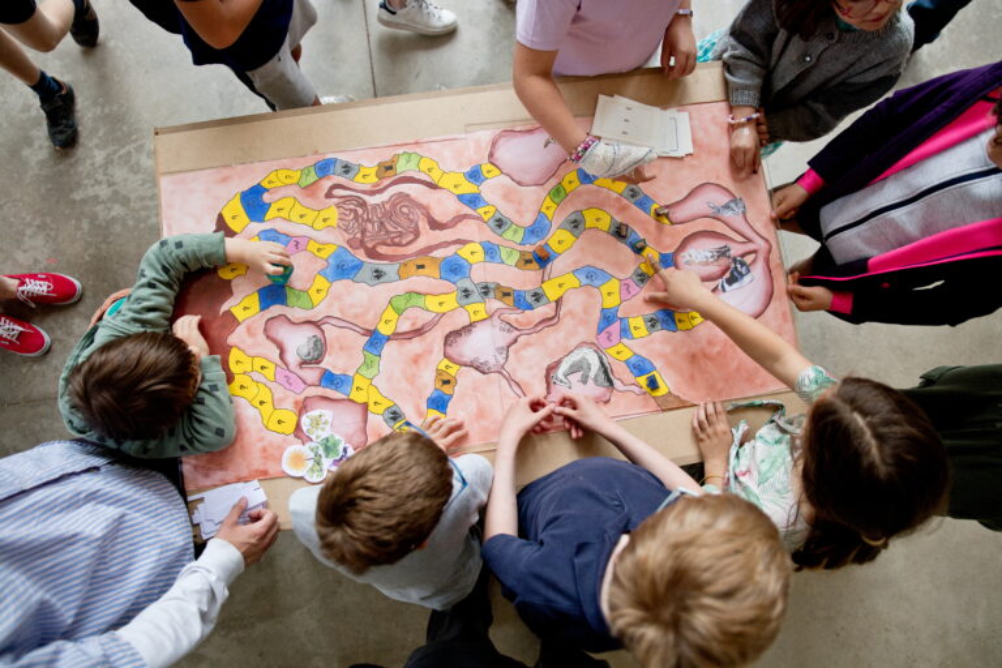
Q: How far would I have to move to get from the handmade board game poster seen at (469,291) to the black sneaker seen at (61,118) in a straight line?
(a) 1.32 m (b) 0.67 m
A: a
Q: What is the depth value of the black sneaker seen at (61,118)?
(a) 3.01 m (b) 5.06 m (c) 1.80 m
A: c
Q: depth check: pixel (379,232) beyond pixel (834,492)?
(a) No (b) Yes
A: b
